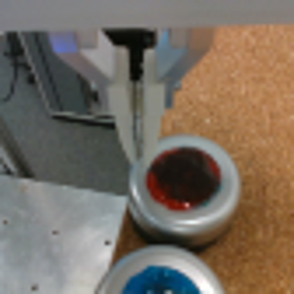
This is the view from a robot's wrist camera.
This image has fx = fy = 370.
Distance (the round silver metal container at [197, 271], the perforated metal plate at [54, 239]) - 556 millimeters.
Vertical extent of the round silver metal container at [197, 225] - 40 millimeters.
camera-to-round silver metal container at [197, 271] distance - 182 millimeters.
